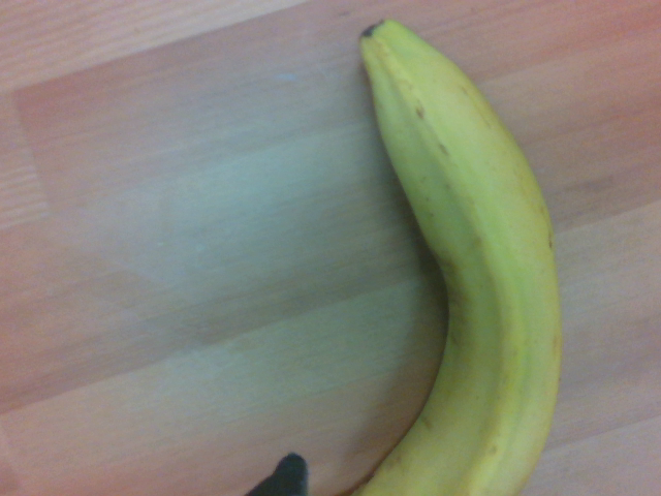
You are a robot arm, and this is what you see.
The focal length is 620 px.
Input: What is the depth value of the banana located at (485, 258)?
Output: 0.152 meters.
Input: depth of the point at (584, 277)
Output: 0.180 meters.
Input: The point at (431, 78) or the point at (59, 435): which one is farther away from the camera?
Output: The point at (59, 435).
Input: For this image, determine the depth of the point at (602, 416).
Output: 0.184 meters.
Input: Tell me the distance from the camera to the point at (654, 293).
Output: 0.181 meters.
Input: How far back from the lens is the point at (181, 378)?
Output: 0.176 meters.
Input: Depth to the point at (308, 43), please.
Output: 0.170 meters.
